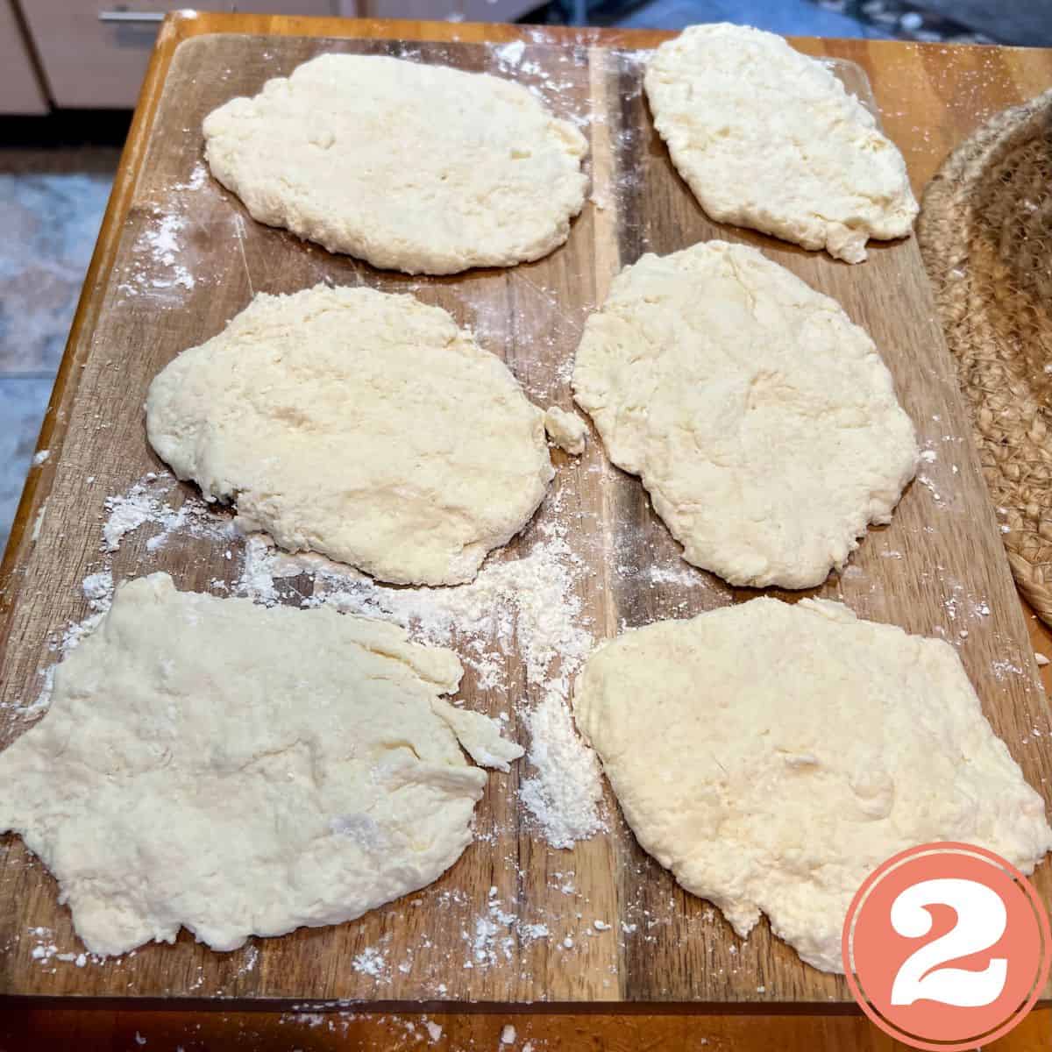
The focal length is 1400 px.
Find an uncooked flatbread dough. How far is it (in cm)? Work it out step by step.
Pixel: (358, 433)
Edge pixels: (159, 377), (547, 484)
Span in pixels = √((547 − 159)² + (484 − 377)²) = 402 px
Actual span ≈ 13.5 cm
Depth = focal length × actual span ÷ span in pixels = 1400 × 13.5 ÷ 402 = 47.0 cm
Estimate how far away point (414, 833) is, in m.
0.41
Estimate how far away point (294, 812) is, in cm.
40.7
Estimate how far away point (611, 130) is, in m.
0.57
